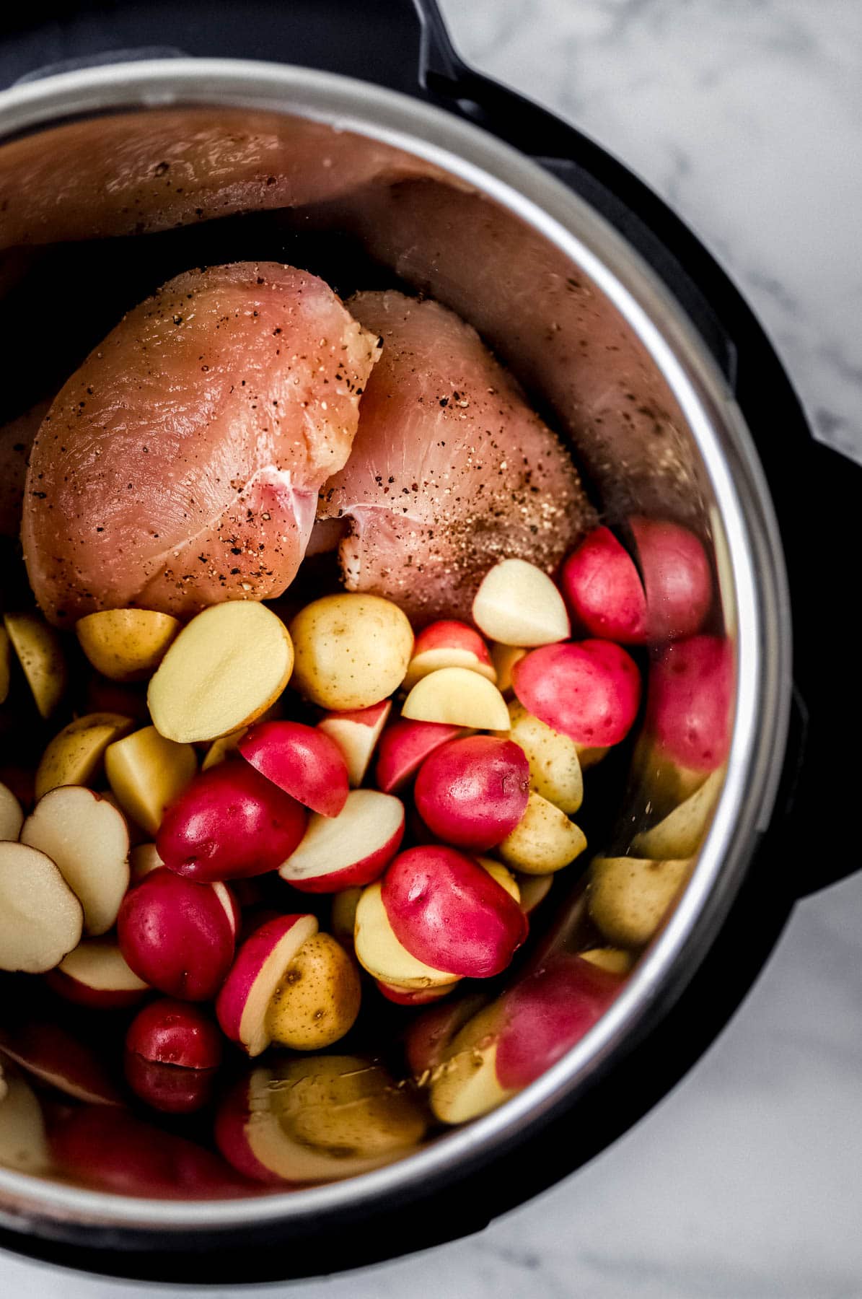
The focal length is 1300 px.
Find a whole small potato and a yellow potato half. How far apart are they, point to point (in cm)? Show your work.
Whole small potato: at (350, 651), depth: about 32.9 cm
Yellow potato half: at (221, 672), depth: about 32.2 cm
Difference across the image: about 3.2 cm
Depth difference = 32.9 - 32.2 = 0.7 cm
Straight-line distance = sqrt(difference across the image^2 + depth difference^2) = sqrt(3.2^2 + 0.7^2) = 3.3 cm
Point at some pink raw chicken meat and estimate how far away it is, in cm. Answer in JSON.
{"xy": [194, 444], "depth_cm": 31.7}
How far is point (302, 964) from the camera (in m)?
0.32
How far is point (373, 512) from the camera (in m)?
0.34
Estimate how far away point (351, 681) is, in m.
0.33
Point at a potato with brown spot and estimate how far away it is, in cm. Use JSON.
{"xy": [316, 996], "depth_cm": 31.4}
